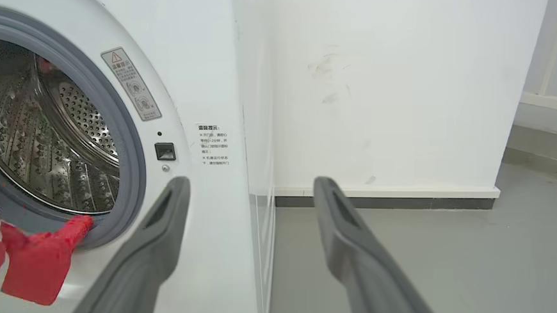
Operator: Can you measure point x=544, y=79 to point x=135, y=77 (metres)? Reply in plain English.
Robot: Estimated: 1.548 meters.
Operator: Estimate the depth separation of point x=274, y=88 relative to point x=244, y=67. I need it in metres. Reply in plain English.
Robot: 0.587 meters more distance.
Operator: Using depth, how far is point x=274, y=88 from point x=474, y=45 (metres)? Reply in plain English.
Robot: Somewhere around 0.512 meters.
Operator: Tell me if point x=544, y=79 is farther away than point x=471, y=237. Return a boolean.
Robot: True
Operator: Tell me the distance from the viewpoint to point x=474, y=45. I need it in metres. Reply in plain English.
Robot: I'd estimate 0.844 meters.
